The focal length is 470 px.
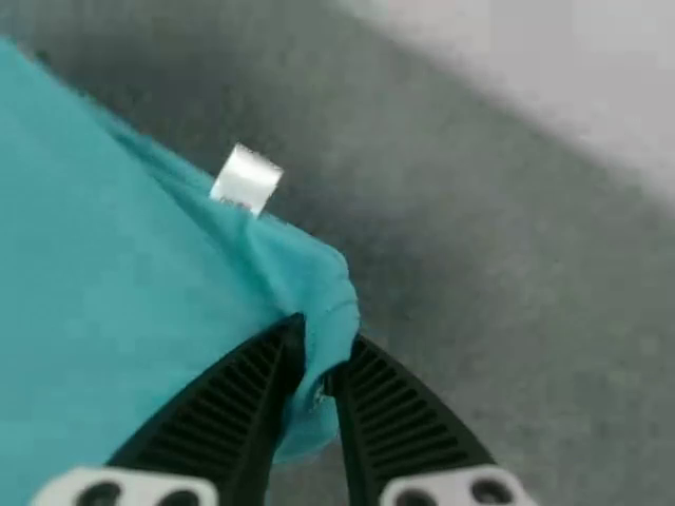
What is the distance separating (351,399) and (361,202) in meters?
0.29

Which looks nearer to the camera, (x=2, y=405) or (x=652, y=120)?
(x=2, y=405)

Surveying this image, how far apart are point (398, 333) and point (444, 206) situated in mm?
119

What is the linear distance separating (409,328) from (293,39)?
0.833ft

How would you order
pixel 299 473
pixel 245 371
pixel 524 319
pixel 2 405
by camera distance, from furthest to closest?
pixel 524 319, pixel 299 473, pixel 2 405, pixel 245 371

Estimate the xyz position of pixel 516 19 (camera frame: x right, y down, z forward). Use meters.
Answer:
(0.145, -0.202, 0.411)

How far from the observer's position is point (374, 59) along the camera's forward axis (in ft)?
1.37

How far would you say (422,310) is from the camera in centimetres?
37.9

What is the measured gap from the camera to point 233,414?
0.305 feet

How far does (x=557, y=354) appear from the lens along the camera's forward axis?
1.364ft

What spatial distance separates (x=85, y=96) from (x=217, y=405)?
30.4 cm

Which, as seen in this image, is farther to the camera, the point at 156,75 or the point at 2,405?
the point at 156,75

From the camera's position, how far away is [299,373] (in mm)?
121

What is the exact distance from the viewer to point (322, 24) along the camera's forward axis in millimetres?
408

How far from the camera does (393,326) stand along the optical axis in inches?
14.46

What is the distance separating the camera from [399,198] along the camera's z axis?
0.39m

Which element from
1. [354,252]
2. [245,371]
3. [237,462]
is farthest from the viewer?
[354,252]

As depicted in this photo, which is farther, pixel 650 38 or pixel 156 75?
pixel 650 38

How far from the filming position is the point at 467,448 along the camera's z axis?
0.09 m

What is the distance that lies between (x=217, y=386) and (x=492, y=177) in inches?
15.04

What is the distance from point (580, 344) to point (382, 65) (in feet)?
1.00

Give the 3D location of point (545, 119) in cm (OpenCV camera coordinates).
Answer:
(19.6, -13.3, 47.4)

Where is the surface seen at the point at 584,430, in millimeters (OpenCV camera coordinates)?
(205, 154, 414)
